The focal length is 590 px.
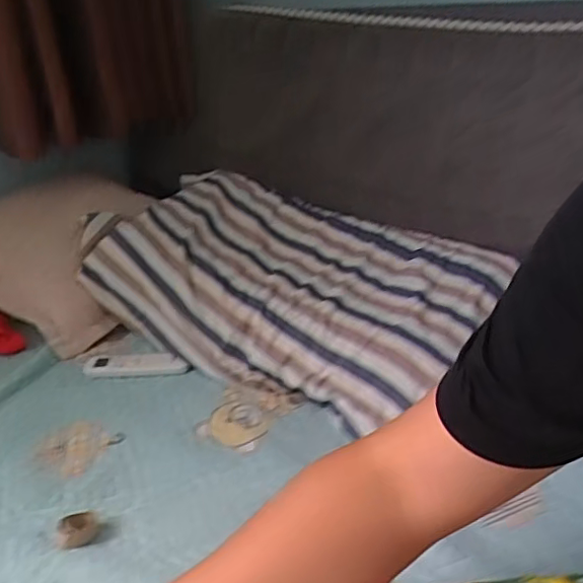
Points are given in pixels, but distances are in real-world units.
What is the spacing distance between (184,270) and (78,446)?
272 millimetres

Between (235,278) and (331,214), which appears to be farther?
(331,214)

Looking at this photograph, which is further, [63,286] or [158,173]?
[158,173]

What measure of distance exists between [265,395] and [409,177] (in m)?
0.46

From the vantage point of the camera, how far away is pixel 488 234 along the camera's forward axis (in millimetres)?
916

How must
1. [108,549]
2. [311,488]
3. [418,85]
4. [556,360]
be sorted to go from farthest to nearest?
1. [418,85]
2. [108,549]
3. [311,488]
4. [556,360]

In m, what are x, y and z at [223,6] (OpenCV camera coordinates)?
(-0.108, -0.453, 0.931)

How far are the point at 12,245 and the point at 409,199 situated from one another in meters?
0.65

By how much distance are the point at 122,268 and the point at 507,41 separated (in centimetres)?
64.5

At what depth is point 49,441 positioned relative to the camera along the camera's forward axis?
0.71m

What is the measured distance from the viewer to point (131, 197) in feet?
3.47

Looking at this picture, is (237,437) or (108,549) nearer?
(108,549)

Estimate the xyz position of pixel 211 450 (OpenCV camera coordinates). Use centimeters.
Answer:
(-9.3, 18.5, 68.2)

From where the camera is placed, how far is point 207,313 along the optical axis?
79.5cm

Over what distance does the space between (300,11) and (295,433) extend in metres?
0.67

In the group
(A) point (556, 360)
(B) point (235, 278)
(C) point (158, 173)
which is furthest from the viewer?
(C) point (158, 173)

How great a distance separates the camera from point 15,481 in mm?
650

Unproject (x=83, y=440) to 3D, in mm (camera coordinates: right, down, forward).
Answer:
(-250, 179, 704)

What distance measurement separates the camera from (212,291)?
0.81m

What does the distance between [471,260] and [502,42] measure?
32.3 centimetres

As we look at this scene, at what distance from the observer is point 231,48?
98.5cm

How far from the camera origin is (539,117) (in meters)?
0.84

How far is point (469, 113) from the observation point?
2.983 feet
